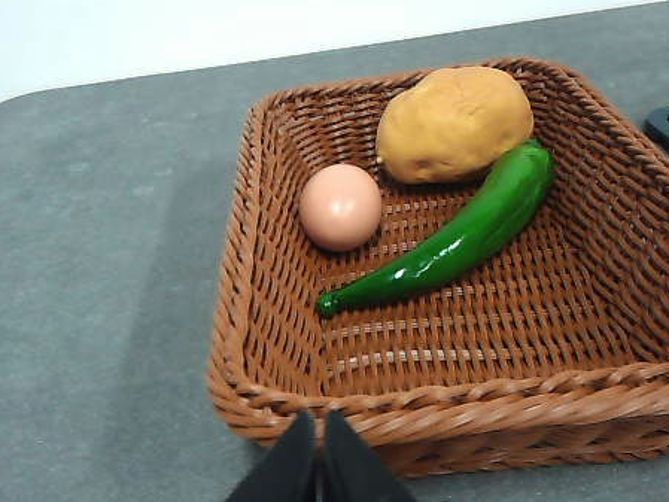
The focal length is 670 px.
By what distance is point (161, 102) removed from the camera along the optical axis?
0.633 meters

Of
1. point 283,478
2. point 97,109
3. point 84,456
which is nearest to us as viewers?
point 283,478

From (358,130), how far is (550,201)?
5.12 inches

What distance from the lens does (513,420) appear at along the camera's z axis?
192 millimetres

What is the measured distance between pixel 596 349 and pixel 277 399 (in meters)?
0.151

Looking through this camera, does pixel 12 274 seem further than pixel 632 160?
Yes

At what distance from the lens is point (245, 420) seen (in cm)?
20.1

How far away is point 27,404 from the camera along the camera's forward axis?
0.303 meters

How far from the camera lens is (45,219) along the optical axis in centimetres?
45.3

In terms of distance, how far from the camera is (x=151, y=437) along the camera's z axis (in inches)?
10.97

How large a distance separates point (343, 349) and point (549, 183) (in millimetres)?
149

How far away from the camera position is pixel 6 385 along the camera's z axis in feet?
1.034

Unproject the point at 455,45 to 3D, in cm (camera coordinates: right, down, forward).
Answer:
(11.8, -20.1, 67.3)

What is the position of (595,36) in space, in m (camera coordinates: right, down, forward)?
(0.243, -0.200, 0.647)

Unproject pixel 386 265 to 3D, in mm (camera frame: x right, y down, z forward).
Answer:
(24, 7, 313)

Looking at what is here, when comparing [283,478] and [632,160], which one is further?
[632,160]

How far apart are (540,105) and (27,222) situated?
1.109ft

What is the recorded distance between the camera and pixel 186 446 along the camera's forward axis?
272 mm

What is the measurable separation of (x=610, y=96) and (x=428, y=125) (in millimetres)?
229

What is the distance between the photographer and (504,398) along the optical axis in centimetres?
19.6

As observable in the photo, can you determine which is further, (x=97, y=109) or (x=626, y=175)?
(x=97, y=109)

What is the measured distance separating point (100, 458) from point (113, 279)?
0.440ft

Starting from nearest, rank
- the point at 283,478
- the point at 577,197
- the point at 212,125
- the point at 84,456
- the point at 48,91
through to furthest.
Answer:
the point at 283,478, the point at 84,456, the point at 577,197, the point at 212,125, the point at 48,91
